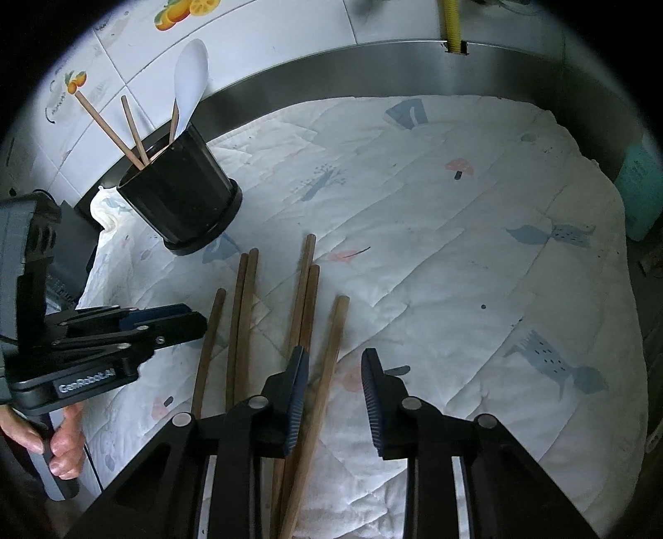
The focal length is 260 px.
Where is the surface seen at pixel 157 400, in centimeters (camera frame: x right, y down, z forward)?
(-15.3, 9.9, 16.6)

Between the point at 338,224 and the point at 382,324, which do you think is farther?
the point at 338,224

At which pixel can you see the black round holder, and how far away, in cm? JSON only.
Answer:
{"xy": [178, 198], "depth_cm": 19.6}

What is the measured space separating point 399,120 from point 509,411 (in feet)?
0.964

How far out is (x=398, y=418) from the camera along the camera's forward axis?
7.1 cm

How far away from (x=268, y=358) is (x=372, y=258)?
0.100 metres

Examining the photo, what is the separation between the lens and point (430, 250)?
170 mm

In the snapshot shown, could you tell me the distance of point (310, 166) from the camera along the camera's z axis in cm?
25.8

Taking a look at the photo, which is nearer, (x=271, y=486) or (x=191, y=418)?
(x=191, y=418)

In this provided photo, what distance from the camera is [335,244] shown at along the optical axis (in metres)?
0.195

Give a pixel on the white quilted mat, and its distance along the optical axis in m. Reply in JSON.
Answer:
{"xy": [455, 249], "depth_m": 0.164}

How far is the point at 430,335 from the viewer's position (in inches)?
5.53

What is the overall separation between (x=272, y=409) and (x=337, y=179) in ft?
0.711

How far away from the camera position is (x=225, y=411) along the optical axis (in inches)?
5.88

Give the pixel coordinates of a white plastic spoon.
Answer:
[189, 83]

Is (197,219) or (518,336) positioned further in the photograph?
(197,219)

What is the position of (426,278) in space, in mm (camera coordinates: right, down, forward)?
(62, -5, 160)

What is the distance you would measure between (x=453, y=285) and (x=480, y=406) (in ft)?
0.254

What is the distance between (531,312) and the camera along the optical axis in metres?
0.125

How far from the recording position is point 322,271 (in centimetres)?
18.5
